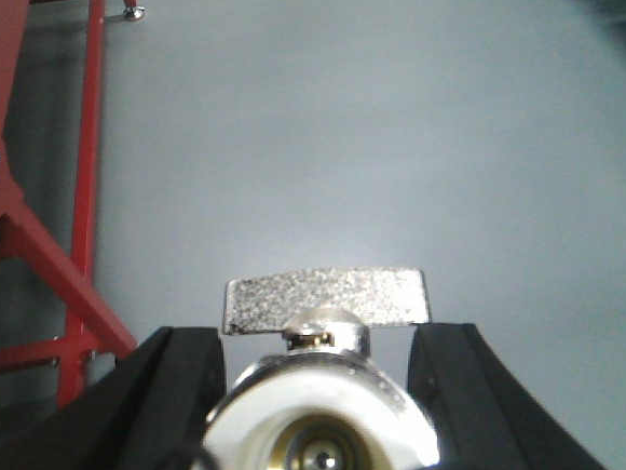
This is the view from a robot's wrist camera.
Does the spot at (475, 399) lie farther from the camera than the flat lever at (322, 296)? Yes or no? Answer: no
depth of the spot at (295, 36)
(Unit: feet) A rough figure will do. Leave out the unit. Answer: 6
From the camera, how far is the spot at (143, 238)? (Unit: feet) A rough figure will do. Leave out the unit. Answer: 5
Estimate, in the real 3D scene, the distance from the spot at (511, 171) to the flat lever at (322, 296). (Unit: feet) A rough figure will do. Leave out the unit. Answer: 5
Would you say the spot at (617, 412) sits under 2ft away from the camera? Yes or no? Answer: no
